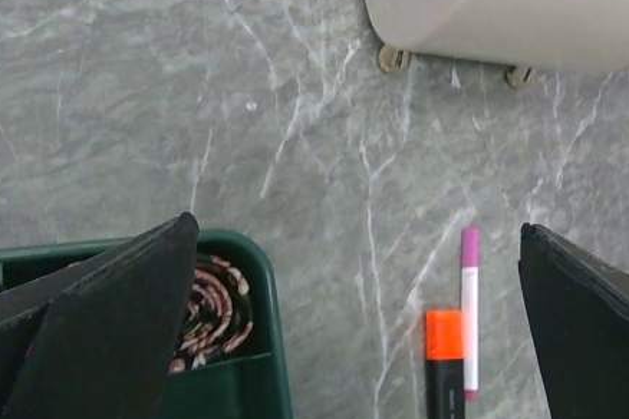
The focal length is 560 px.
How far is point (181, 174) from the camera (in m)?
0.364
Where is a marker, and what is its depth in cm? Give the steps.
Position in the image: (471, 234)
Edges: (470, 227), (470, 399)
Apparent size = 399 - 227 = 172 px
True size: about 12.3 cm
Distance from the camera = focal length * true size / apparent size = 560 * 12.3 / 172 = 40.0 cm
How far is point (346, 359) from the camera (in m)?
0.372
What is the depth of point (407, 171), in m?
0.434
